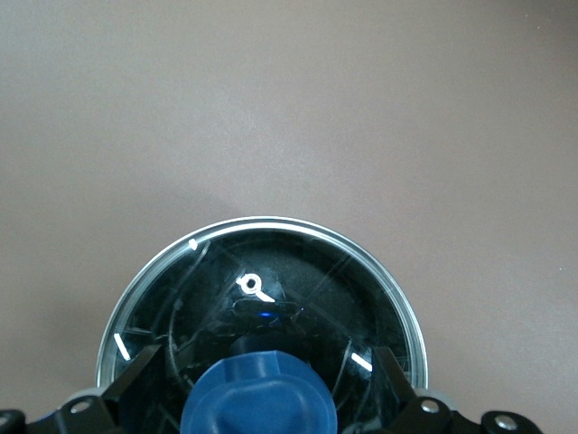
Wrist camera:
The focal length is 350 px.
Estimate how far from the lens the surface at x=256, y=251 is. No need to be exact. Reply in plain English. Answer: I'd say 19 cm.
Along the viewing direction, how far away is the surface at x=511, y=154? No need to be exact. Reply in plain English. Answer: I'd estimate 28 cm.
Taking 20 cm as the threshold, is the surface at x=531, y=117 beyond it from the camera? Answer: yes
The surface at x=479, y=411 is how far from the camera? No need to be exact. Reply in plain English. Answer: Roughly 27 cm.
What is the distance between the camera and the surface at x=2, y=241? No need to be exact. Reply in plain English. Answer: Looks like 26 cm.
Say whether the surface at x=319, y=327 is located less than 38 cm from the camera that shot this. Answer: yes
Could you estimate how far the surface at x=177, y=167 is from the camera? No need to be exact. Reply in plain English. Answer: Approximately 27 cm.
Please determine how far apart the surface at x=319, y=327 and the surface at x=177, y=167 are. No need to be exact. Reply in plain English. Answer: About 16 cm.
